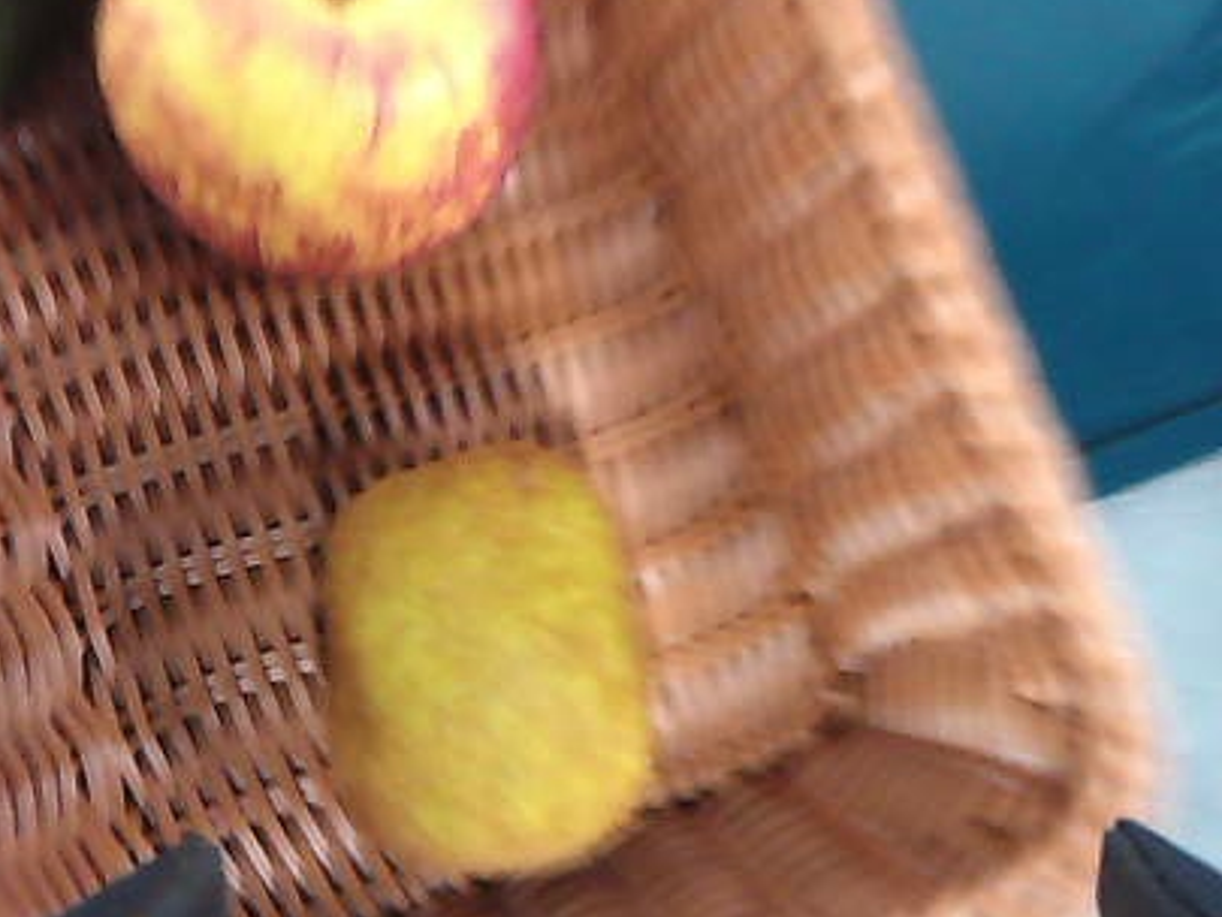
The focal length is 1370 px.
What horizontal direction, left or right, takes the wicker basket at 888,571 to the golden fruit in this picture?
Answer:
left
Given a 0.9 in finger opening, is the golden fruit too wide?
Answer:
yes
